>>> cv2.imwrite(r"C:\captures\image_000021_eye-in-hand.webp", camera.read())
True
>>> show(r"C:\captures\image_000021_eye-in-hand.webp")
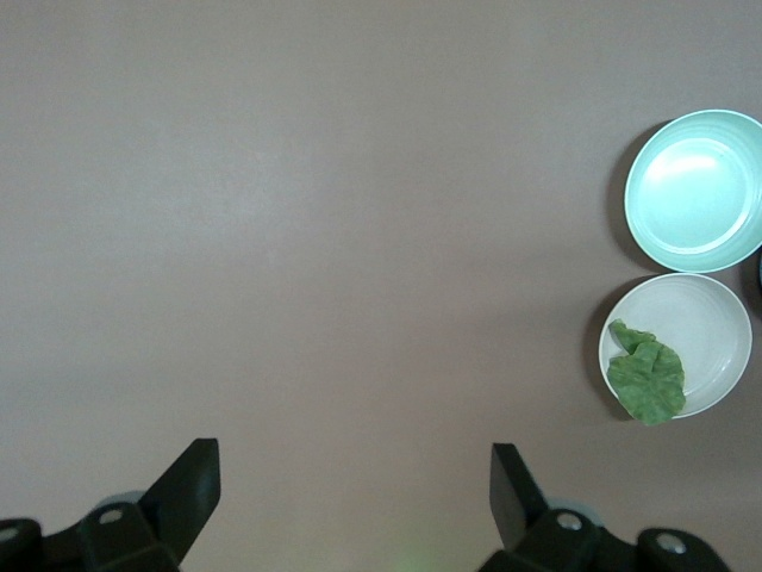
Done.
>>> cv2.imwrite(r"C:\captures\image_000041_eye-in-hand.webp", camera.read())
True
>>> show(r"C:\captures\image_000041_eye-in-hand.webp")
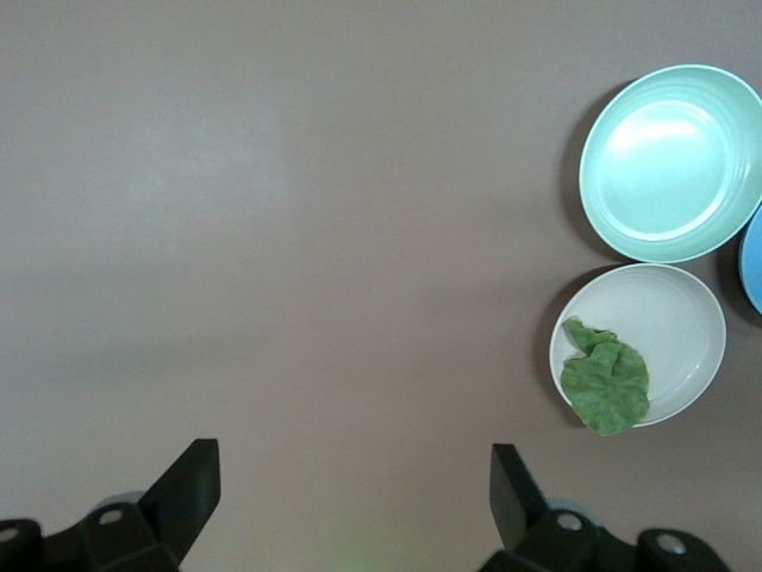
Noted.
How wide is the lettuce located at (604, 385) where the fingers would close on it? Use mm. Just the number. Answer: 108
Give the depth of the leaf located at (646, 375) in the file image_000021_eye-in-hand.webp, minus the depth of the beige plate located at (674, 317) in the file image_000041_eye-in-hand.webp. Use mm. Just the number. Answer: 81
